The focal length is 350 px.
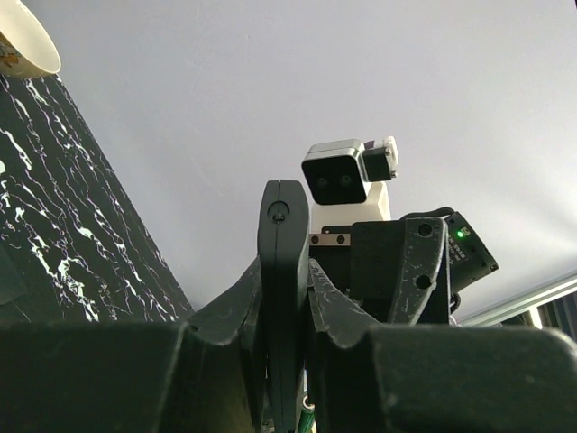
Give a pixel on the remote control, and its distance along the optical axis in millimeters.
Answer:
(283, 271), 88 millimeters

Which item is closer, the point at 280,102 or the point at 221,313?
the point at 221,313

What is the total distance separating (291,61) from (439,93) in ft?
0.993

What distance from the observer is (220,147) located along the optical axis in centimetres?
71.8

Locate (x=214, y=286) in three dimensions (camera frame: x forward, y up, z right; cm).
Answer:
(79.1, -15.0, -17.0)

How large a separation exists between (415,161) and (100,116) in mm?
641

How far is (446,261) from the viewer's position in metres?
0.202

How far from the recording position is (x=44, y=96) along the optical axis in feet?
1.766

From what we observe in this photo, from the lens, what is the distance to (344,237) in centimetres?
24.5

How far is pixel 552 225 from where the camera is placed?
30.70 inches

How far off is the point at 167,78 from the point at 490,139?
668mm

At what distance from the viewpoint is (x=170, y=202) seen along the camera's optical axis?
738 millimetres

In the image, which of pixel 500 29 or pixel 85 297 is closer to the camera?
pixel 85 297

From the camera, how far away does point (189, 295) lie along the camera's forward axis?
30.12 inches

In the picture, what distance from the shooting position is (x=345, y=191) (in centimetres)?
25.6

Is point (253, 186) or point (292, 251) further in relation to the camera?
point (253, 186)

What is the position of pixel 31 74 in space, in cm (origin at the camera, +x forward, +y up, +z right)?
(45.5, 19.0, -33.9)

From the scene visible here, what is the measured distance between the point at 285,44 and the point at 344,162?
53.3 centimetres
